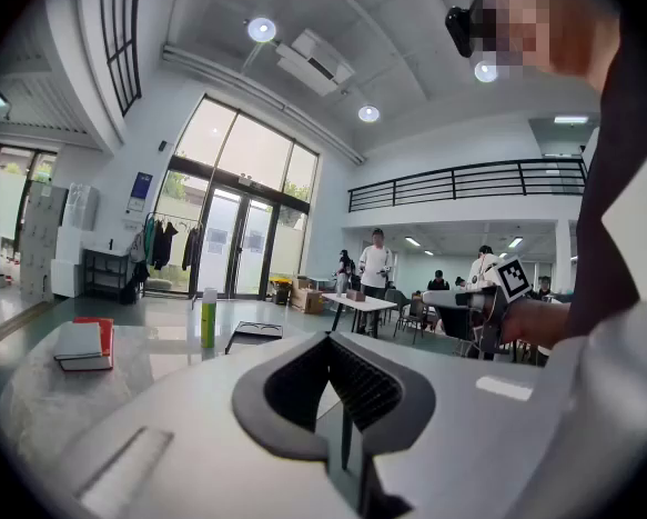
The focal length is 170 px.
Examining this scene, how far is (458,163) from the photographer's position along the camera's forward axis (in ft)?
9.443

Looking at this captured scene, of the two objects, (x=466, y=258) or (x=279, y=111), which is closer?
(x=279, y=111)

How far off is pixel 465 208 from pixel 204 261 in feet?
18.041

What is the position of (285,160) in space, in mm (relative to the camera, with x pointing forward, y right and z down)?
(4041, -1040, -2677)

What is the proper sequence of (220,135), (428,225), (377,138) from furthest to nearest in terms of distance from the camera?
(377,138), (428,225), (220,135)

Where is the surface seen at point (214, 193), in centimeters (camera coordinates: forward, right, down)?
(301.6, -230.7, -135.4)

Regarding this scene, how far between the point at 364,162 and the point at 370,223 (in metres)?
2.322

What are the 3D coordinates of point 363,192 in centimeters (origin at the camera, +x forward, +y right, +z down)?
(483.9, 123.9, -206.2)

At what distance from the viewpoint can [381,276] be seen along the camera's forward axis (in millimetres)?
2805

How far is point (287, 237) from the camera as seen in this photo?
4300 mm

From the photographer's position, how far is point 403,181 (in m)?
3.904

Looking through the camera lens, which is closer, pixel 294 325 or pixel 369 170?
pixel 294 325

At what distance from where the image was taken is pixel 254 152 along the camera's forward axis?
345.5 centimetres

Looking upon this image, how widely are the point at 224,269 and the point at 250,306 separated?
96.2cm

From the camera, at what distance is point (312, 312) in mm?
3747

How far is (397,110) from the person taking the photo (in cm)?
349.9

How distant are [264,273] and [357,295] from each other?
267.3cm

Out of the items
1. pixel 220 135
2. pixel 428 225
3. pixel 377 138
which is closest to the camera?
pixel 220 135

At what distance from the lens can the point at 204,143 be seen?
265.5 cm

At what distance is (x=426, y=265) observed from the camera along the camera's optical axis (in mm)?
6362

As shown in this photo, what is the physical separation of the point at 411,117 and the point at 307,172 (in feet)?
11.860

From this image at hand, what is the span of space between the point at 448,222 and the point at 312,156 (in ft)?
13.838
